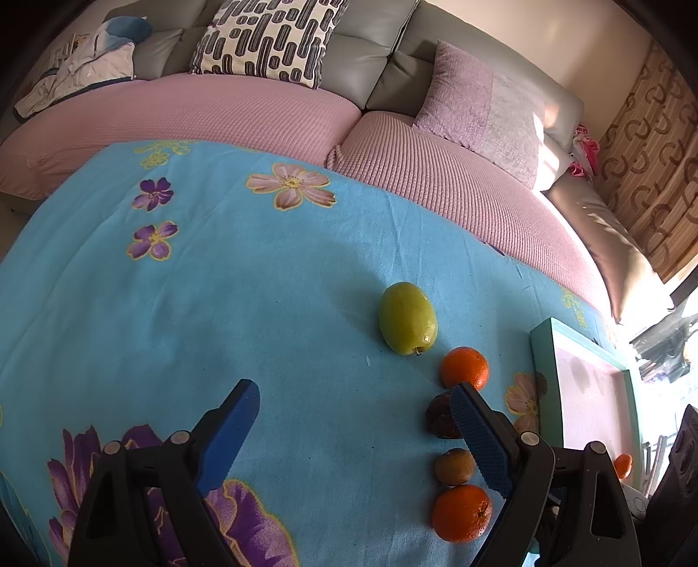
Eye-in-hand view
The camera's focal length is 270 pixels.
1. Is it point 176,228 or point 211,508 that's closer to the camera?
point 211,508
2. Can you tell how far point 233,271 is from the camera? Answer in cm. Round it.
17 cm
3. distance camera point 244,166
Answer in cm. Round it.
23 cm
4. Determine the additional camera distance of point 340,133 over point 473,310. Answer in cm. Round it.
22 cm
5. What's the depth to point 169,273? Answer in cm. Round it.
15 cm
